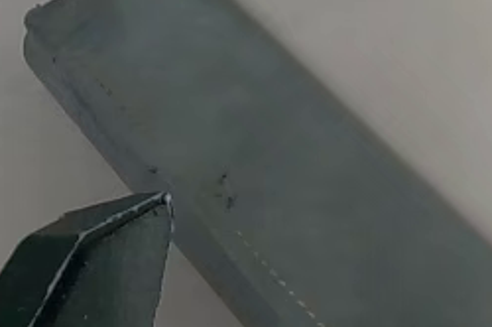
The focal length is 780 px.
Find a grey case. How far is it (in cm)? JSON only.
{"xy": [351, 270], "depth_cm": 18.3}
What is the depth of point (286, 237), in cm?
18.8
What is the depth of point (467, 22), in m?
0.25
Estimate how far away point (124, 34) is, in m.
0.22
